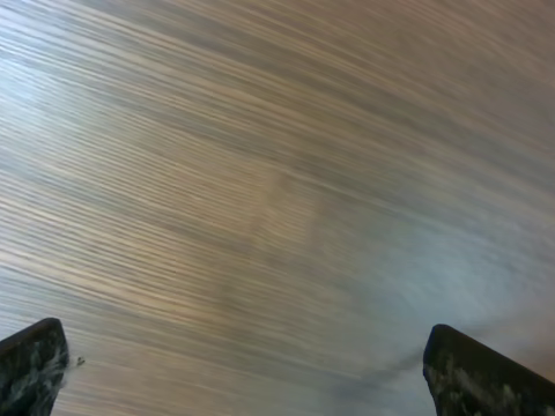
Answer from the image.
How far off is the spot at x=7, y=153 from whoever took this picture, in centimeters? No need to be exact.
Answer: It's roughly 17 centimeters from the lens.
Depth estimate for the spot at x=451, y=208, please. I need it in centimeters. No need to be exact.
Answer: Close to 23 centimeters.
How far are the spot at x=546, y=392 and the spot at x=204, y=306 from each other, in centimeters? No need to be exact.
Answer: It's about 17 centimeters.
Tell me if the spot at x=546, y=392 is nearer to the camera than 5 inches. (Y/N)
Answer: Y
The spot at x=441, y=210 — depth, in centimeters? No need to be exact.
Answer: About 23 centimeters.
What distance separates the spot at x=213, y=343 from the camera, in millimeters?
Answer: I'd estimate 215 millimeters.
